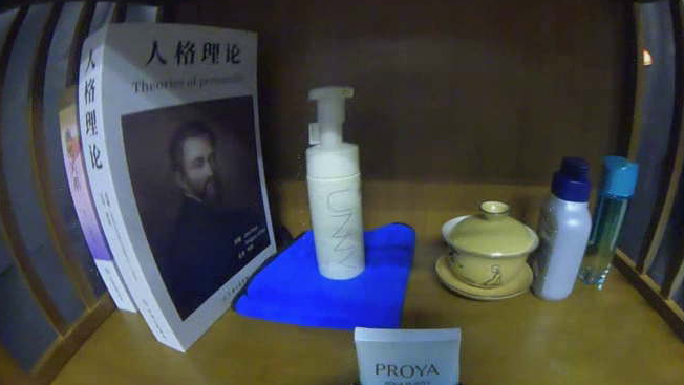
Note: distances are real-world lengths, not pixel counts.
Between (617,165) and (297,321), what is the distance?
0.31 meters

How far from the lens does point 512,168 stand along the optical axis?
34.4 centimetres

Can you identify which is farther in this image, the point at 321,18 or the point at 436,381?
the point at 321,18

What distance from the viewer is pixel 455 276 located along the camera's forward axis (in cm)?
26.8

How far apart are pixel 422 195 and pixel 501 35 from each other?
22.5cm

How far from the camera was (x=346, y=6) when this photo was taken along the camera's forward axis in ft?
1.05

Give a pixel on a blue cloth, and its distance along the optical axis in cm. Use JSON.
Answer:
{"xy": [336, 290], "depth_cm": 26.7}

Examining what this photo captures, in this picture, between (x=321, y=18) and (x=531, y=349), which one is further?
(x=321, y=18)

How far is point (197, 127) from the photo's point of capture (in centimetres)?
24.3

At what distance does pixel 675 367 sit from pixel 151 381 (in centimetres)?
39.7

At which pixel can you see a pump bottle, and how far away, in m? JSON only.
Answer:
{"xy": [335, 195], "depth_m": 0.271}

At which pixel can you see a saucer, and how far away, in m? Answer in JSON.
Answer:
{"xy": [481, 294], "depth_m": 0.247}

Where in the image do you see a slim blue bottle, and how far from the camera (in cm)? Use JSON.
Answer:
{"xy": [605, 221], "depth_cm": 24.4}

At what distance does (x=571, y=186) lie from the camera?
0.22m

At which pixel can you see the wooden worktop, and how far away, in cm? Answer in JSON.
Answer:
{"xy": [567, 368], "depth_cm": 16.5}

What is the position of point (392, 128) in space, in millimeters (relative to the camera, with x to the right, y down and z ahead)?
(51, -79, 356)

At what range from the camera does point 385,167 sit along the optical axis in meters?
0.37

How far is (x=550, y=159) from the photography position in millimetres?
331

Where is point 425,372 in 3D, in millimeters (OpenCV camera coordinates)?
(29, 78, 110)

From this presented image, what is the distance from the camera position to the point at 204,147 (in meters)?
0.25

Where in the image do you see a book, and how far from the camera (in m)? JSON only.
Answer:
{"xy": [179, 169], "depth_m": 0.230}

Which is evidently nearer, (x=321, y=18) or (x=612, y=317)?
(x=612, y=317)

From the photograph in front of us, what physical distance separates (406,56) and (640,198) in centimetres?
30.2
